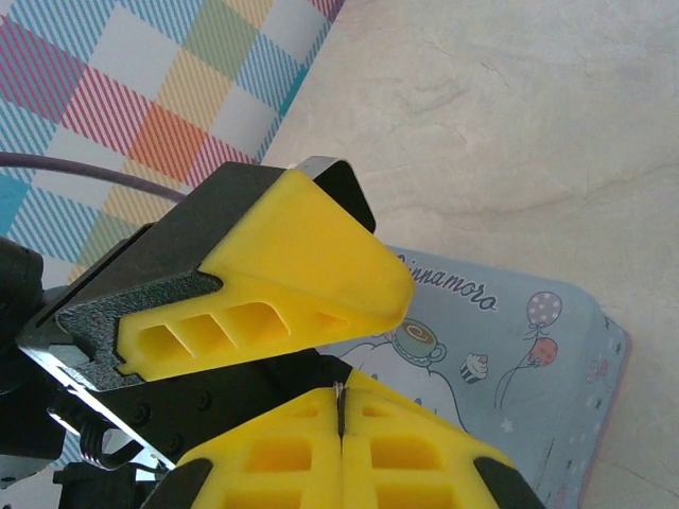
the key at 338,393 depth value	8.6 cm
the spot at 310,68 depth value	62.9 cm
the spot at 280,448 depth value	7.2 cm
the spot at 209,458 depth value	6.4 cm
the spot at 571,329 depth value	18.0 cm
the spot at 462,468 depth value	6.1 cm
